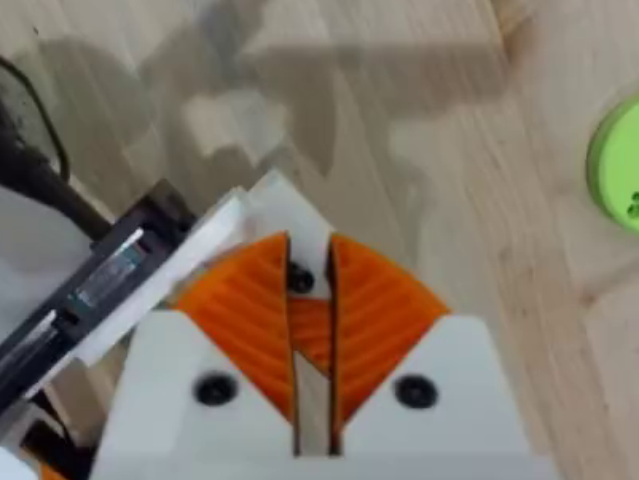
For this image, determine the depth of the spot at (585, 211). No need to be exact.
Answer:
36 centimetres
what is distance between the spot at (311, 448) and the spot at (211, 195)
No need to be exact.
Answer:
19 centimetres
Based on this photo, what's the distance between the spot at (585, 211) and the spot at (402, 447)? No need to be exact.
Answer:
30 centimetres
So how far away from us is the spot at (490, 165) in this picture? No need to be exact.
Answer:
36 centimetres
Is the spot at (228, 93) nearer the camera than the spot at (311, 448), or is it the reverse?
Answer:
The spot at (228, 93)
